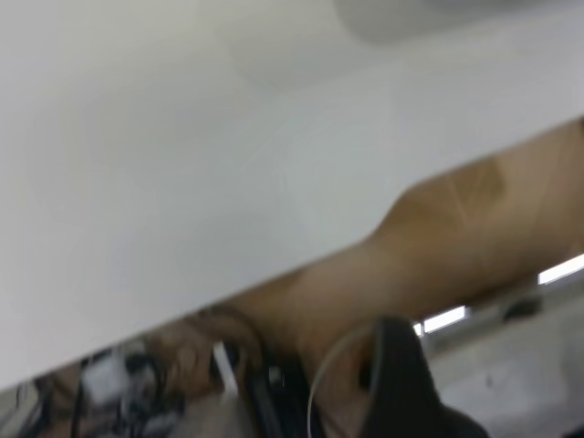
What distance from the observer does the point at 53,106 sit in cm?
43.0

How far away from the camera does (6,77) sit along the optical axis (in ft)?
1.412

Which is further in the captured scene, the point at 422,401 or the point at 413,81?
the point at 413,81

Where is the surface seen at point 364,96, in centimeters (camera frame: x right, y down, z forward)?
(5.1, -10.1, 43.4)

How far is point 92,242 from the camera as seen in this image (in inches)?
16.77

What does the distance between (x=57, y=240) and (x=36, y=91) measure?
0.115 metres

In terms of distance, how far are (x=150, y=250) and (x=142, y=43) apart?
0.524ft

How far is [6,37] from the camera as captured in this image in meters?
0.432

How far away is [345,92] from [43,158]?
23.6 centimetres

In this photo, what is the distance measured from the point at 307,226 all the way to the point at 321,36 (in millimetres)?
149

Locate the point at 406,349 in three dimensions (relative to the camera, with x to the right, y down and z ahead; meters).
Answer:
(0.021, 0.024, 0.108)

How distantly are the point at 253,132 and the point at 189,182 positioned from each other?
63 millimetres

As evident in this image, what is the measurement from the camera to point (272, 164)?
431 mm

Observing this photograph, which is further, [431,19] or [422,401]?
[431,19]

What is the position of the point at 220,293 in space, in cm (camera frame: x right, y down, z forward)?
(-5.9, 5.1, 42.4)

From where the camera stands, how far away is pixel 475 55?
437 mm

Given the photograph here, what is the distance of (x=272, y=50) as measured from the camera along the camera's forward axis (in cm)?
43.4

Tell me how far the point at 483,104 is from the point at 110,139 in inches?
11.32

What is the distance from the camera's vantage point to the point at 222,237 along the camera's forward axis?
427 mm

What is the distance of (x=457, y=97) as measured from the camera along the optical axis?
43.6cm

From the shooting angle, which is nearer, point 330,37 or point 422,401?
point 422,401
